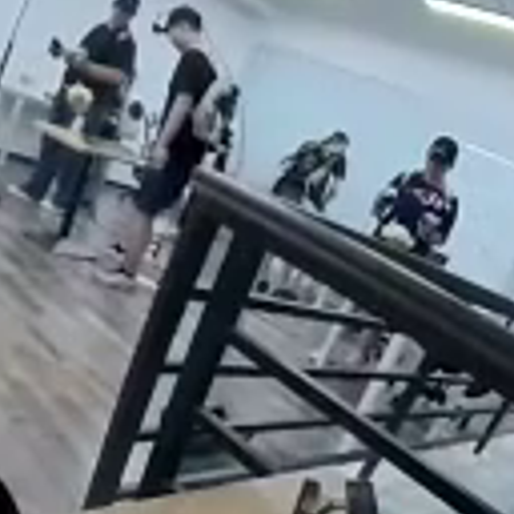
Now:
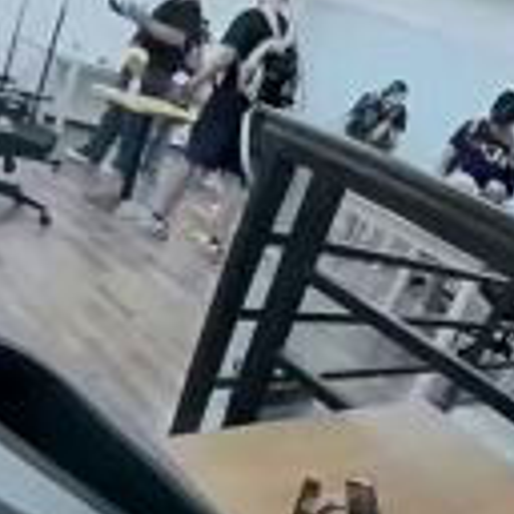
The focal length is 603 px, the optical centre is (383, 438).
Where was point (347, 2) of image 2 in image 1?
[294, 48]
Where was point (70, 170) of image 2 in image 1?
[9, 206]
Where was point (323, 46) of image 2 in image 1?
[267, 91]
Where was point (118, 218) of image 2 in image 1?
[55, 257]
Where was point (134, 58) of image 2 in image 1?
[75, 96]
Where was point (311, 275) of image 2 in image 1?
[230, 332]
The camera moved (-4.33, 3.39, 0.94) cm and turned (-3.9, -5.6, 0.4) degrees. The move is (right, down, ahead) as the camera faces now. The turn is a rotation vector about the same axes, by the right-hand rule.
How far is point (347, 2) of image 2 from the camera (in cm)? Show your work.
In image 1: (294, 48)
Lens distortion: too large to triangulate
Depth by eye ≈ 517.1 cm
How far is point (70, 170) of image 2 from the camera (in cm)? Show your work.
In image 1: (9, 206)
Lens distortion: too large to triangulate
Depth by eye ≈ 381.0 cm
